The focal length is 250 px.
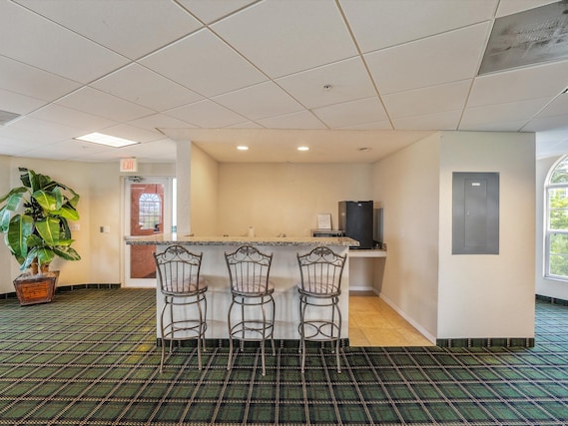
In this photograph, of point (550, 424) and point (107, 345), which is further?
point (107, 345)

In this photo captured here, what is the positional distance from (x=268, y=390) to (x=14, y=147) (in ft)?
16.8

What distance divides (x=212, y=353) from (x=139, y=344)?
0.91 metres

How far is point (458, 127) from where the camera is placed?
2902 mm

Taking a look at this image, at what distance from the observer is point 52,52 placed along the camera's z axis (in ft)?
4.93

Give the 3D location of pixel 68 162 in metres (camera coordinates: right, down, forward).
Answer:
(-4.35, -1.02, 4.93)

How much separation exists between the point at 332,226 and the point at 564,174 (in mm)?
4007

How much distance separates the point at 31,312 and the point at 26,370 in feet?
6.61

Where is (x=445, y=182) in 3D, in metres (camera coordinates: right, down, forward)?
(1.91, -0.36, 3.02)

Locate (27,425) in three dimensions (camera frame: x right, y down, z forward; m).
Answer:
(-1.89, 1.57, 1.79)

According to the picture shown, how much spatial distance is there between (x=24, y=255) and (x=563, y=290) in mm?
9119

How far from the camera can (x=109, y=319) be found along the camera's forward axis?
3.59m

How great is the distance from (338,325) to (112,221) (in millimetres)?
4930

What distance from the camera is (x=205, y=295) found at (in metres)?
2.85

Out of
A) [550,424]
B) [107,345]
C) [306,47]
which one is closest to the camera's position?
[306,47]

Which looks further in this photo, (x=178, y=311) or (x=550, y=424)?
(x=178, y=311)

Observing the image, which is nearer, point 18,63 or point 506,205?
point 18,63

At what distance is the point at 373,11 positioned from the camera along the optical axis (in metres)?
1.23

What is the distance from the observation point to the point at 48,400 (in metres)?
2.03

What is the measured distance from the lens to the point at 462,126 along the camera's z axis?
9.41 ft

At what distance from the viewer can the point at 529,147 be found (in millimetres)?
3049

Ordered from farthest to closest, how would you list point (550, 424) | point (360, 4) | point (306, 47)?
point (550, 424) → point (306, 47) → point (360, 4)

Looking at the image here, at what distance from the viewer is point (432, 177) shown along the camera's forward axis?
3144mm
